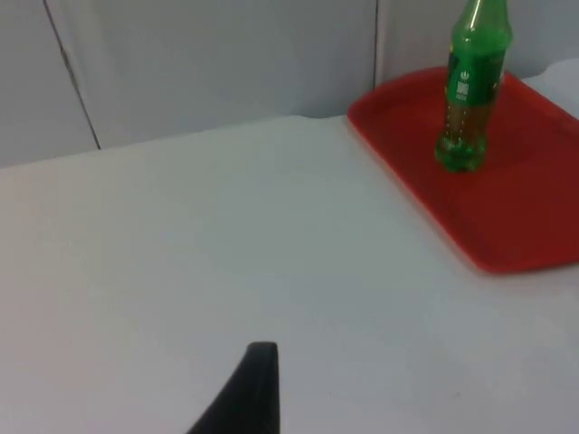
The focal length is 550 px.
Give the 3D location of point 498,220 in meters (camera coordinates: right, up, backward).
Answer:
(0.220, 0.007, -0.596)

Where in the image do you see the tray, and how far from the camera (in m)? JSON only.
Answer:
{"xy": [516, 207], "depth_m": 0.610}

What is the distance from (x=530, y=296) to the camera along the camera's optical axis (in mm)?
521

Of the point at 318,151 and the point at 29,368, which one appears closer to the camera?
the point at 29,368

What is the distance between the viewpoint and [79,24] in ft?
2.081

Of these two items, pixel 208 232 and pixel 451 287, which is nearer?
pixel 451 287

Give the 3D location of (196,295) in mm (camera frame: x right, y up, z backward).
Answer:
(-94, -67, -542)

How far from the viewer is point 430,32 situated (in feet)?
2.521

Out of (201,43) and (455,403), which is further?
(201,43)

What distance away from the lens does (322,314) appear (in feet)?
1.694

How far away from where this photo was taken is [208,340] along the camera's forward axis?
50.1cm

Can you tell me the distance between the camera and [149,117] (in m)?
0.730

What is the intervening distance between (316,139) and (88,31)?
301mm

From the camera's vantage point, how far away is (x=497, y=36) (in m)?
0.554

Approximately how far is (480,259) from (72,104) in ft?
1.683

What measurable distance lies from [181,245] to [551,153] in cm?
45.5

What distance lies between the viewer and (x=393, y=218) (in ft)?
2.000

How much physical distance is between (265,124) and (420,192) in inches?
9.93
